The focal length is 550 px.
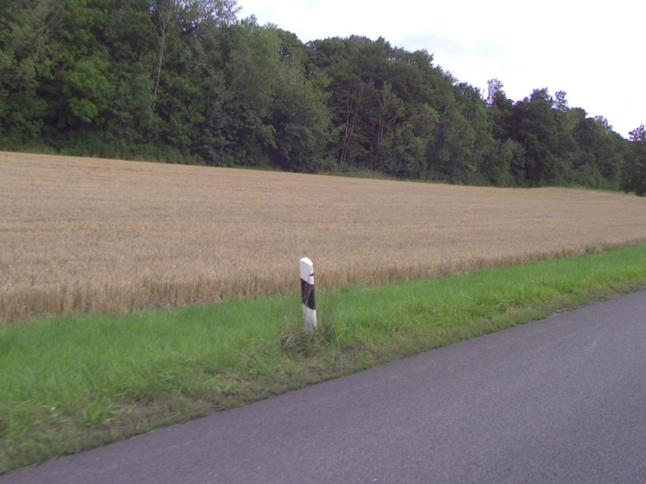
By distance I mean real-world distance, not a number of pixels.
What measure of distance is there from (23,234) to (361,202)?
25.7 m

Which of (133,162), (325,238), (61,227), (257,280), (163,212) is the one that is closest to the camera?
(257,280)

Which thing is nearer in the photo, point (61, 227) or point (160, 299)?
point (160, 299)

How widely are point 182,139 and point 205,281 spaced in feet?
196

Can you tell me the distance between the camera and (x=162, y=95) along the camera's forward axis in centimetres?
6705

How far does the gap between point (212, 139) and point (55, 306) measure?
205 feet

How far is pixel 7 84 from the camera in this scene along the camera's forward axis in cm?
5446

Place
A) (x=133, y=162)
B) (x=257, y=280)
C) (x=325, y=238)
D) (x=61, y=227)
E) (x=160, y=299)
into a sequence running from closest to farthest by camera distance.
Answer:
(x=160, y=299), (x=257, y=280), (x=61, y=227), (x=325, y=238), (x=133, y=162)

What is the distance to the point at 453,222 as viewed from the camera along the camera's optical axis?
31.3 metres

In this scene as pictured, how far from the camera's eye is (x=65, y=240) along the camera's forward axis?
532 inches

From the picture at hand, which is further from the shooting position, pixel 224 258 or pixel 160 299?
pixel 224 258

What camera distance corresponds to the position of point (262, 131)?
75634 millimetres

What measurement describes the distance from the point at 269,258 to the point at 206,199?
1451 centimetres

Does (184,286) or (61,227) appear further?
(61,227)

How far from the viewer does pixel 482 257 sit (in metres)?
20.4

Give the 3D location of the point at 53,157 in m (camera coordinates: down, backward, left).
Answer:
(-7.58, -48.47, 25.14)

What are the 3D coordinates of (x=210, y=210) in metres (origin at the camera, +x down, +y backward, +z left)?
(-1.33, -23.59, 4.97)

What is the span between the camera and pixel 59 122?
187ft

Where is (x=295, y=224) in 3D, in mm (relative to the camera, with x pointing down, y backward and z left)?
(-713, -22890, 1184)

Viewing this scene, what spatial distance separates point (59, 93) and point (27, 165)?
25.1 meters

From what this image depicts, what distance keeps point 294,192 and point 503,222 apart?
15277 mm

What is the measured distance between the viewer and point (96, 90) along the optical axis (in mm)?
55934

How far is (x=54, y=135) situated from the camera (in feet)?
190
